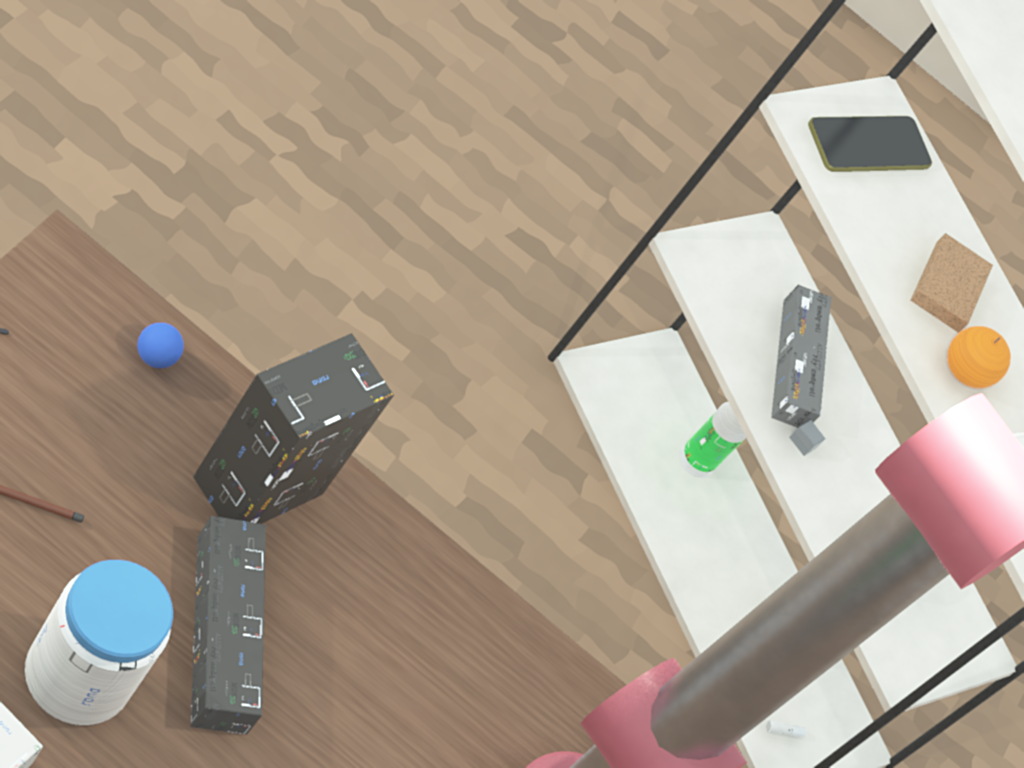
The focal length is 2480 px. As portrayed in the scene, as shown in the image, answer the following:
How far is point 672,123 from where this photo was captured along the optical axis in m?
3.598

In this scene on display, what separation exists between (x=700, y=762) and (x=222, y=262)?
1.428 metres

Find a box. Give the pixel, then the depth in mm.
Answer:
(293, 432), 1985 mm

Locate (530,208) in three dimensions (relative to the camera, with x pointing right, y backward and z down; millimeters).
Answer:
(25, -3409, -241)

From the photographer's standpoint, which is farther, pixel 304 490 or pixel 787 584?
pixel 304 490

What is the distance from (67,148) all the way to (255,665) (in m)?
1.297

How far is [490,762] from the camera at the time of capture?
6.931 feet

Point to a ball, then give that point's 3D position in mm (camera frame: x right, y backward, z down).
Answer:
[160,345], at (-304, -2147, -33)

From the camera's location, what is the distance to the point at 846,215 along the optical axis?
2.782 m

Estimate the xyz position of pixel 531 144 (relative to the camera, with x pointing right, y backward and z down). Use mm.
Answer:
(27, -3469, -335)

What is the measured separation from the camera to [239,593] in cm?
205.0

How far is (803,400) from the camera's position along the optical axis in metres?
2.963

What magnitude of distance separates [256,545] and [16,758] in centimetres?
28.5

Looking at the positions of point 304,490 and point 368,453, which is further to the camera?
point 368,453

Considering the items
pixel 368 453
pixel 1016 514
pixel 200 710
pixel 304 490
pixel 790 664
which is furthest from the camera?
pixel 368 453

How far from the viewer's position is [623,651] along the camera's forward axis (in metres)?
3.104

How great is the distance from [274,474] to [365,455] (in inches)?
42.02

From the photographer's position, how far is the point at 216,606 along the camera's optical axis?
2036 millimetres

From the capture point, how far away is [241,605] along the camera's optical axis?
204.6 cm
